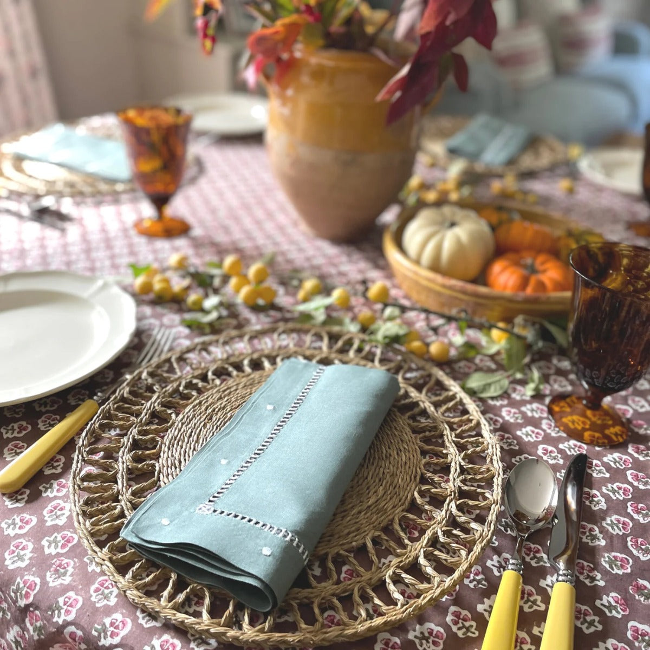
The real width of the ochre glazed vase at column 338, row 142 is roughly 0.17 meters.
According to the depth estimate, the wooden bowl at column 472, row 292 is 0.90 meters from the camera.
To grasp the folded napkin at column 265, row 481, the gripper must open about 0.11 meters.
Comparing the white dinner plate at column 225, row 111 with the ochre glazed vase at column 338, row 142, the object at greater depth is the white dinner plate.
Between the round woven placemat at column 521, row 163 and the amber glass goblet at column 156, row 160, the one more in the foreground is the amber glass goblet.
